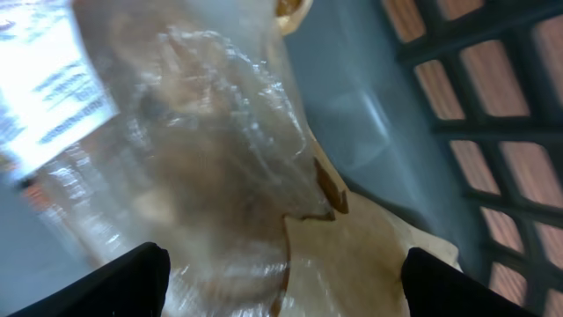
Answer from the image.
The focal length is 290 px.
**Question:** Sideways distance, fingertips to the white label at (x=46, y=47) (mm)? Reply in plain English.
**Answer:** The horizontal offset in the image from the tool tip to the white label at (x=46, y=47) is 70 mm left.

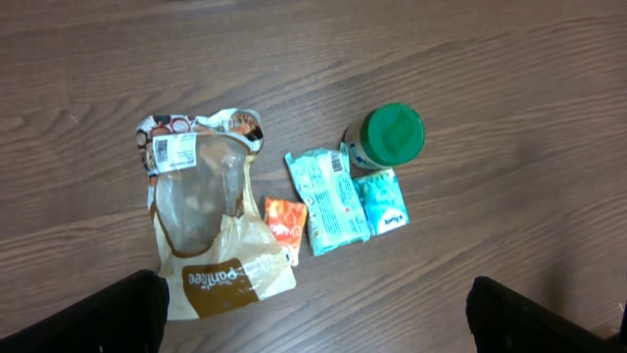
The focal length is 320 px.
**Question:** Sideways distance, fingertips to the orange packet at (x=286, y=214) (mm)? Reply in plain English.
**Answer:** The horizontal offset in the image from the tool tip to the orange packet at (x=286, y=214) is 32 mm left.

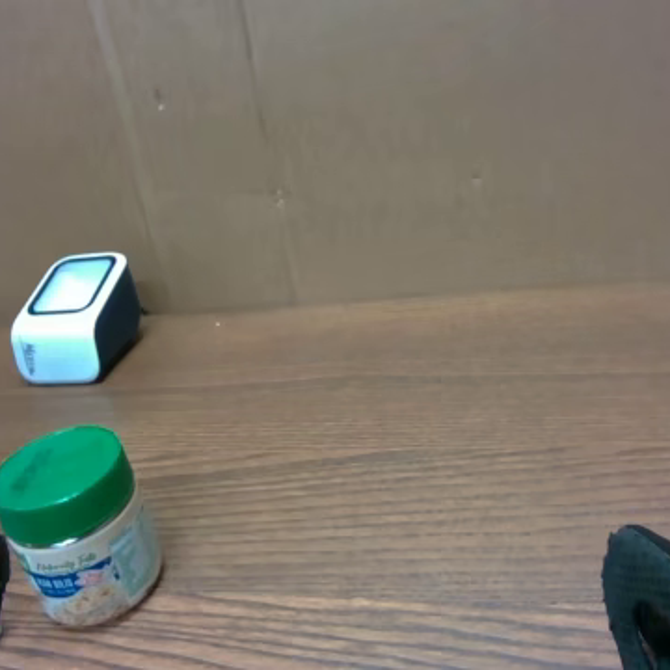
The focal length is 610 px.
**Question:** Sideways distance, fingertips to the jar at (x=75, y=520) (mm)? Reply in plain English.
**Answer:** The horizontal offset in the image from the tool tip to the jar at (x=75, y=520) is 114 mm left.

